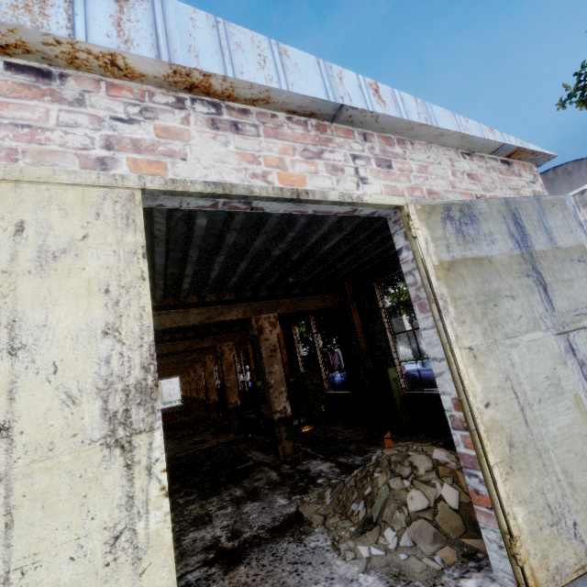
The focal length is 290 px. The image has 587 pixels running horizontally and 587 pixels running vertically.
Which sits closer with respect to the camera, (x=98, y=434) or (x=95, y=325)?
(x=98, y=434)

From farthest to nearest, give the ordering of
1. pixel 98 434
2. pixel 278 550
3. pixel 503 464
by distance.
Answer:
pixel 278 550, pixel 503 464, pixel 98 434

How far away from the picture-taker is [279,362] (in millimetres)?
8523

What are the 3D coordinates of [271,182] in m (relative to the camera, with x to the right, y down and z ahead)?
(-0.21, -1.05, 2.76)

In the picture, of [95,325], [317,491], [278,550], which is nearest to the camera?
[95,325]

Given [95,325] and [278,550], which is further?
[278,550]

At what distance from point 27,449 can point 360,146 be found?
3.86 metres

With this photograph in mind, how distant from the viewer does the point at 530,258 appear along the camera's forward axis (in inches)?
142

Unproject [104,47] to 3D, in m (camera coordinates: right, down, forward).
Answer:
(-1.42, -1.84, 2.20)

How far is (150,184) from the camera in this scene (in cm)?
227

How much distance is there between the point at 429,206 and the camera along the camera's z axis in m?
3.44

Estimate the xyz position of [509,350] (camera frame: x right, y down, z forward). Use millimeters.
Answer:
(2314, 614, 3145)

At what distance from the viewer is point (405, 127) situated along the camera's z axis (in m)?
3.66

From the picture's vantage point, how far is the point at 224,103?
2809 millimetres

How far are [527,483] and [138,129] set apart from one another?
184 inches

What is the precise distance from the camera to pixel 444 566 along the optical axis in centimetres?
310

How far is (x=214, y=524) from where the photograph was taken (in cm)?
506

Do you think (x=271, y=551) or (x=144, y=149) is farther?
(x=271, y=551)

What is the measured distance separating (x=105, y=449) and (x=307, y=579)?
312cm

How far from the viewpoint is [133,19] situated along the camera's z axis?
93.2 inches

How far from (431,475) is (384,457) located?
0.80 metres

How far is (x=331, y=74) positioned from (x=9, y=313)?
357cm

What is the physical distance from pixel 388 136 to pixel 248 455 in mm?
8966
